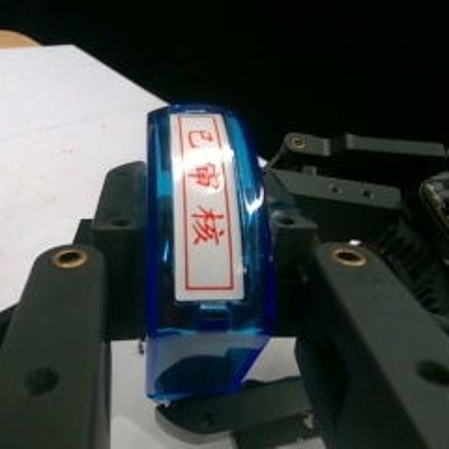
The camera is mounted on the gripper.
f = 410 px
What's the range from the camera to the white label at 206,217? No need to be exact.
Answer: 8 centimetres.
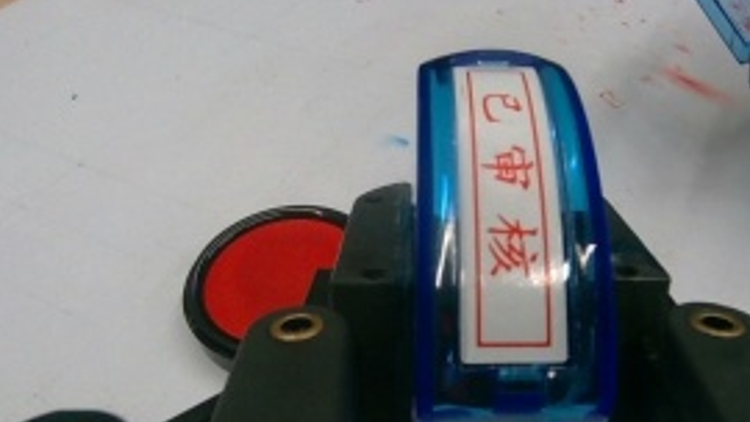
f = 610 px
What's the range from the camera to the white label at 506,179? No need to be exact.
Answer: 8 centimetres.
